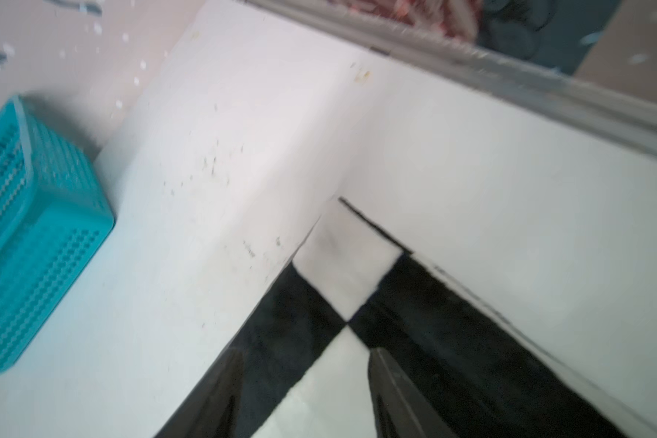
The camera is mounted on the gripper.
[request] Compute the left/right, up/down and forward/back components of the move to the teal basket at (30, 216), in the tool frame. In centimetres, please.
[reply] Left by 29.4cm, down by 2.8cm, forward by 17.4cm.
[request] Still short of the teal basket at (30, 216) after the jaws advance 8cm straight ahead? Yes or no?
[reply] Yes.
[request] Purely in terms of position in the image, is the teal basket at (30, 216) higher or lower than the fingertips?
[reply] Higher.
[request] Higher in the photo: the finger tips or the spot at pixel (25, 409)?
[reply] The finger tips.
